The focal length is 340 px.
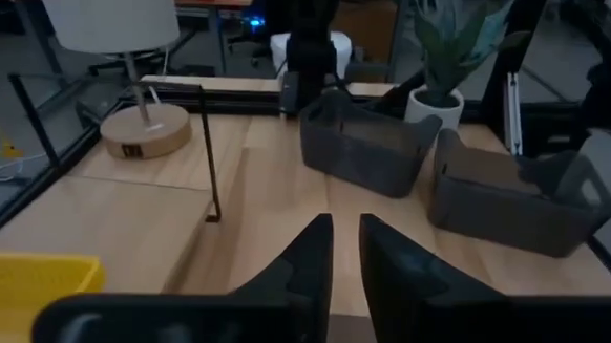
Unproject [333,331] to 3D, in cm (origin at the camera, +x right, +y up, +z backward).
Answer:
(2.7, -15.6, -32.8)

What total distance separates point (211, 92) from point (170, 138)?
19.9 cm

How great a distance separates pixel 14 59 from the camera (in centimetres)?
315.0

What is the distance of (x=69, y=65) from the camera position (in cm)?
288.2

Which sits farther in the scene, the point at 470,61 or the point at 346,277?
the point at 470,61

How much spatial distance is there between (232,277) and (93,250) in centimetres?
14.2

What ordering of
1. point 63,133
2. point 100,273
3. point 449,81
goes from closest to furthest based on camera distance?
point 100,273, point 449,81, point 63,133

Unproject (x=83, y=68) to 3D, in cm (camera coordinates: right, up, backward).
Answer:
(-181.8, 84.4, -284.7)

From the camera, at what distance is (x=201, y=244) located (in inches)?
16.40

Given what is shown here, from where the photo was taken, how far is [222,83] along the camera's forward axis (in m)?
0.814

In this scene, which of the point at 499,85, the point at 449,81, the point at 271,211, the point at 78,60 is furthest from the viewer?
the point at 78,60

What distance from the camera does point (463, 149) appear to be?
1.596 feet

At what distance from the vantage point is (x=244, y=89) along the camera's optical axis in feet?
2.577

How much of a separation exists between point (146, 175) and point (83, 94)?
8.949 feet

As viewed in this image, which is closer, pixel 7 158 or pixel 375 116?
pixel 375 116

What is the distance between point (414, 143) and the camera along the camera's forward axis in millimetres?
513

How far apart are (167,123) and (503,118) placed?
2.042 feet

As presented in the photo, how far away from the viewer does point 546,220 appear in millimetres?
379

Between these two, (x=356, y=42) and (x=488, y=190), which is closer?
(x=488, y=190)

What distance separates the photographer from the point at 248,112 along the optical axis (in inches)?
27.17

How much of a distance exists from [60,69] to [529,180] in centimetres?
337.3

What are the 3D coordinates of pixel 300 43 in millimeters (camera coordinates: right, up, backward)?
(-8, 223, -594)

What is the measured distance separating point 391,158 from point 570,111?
51.1 centimetres
